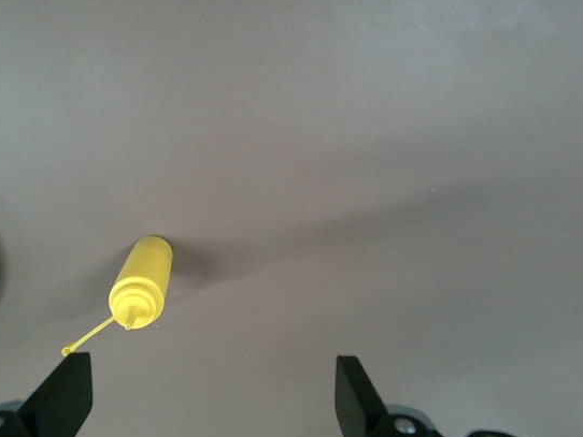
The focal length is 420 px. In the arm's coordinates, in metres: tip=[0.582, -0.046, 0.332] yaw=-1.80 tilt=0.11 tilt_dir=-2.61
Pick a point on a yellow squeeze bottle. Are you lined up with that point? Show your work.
Yellow squeeze bottle: at (140, 287)
Going straight down, the gripper lands at: (211, 209)
Error right in the image ≈ -0.063 m
Error up in the image ≈ -0.041 m
Image right, in the arm's axes = (cos(yaw), sin(yaw)) = (cos(-1.80), sin(-1.80)) = (-0.227, -0.974)
Image up, in the arm's axes = (-sin(yaw), cos(yaw)) = (0.974, -0.227)
Move = error right × image right + error up × image up = -0.063 × (-0.227, -0.974) + (-0.041) × (0.974, -0.227) = (-0.026, 0.071) m
New position = tip + move = (0.582, -0.046) + (-0.026, 0.071) = (0.556, 0.025) m
Length of the move = √((-0.026)² + 0.071²) = 0.076 m
Lined up (within 0.02 m)? 0.076 ≥ 0.02, so no
